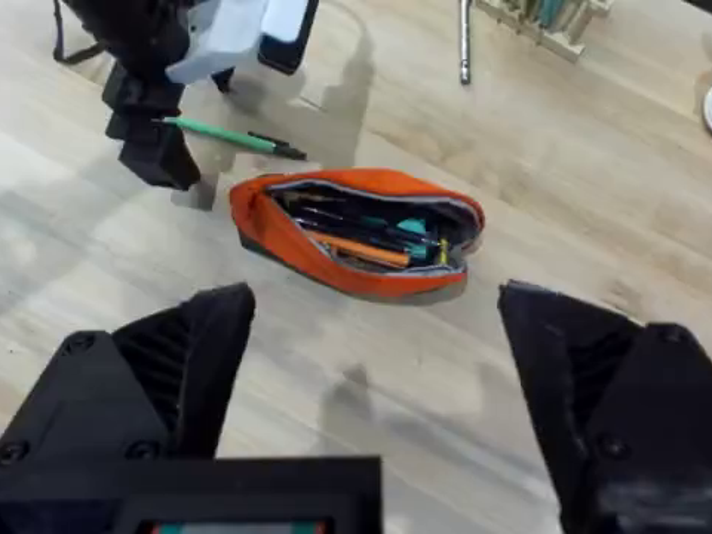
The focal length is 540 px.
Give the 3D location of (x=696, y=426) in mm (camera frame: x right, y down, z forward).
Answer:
(71, 34, 112)

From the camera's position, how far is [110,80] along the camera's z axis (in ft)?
1.430

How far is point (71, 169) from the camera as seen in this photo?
0.550m

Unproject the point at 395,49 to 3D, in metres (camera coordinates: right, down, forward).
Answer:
(0.042, -0.234, 0.580)

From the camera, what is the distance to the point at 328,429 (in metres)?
0.499

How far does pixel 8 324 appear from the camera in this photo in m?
0.518

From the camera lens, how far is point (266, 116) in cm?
56.3

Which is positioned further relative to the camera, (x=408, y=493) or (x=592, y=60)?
(x=592, y=60)

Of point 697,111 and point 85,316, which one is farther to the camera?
point 697,111

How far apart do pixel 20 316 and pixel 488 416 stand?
44.8cm

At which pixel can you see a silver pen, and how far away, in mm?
(466, 37), 576 mm

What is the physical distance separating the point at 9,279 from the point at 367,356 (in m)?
0.348

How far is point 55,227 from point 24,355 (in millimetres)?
124

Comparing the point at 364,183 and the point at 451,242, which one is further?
the point at 451,242

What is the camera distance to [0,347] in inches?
20.21

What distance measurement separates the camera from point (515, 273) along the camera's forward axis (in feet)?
1.732

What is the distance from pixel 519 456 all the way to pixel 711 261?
0.274 meters

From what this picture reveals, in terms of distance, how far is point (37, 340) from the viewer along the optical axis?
0.515 m
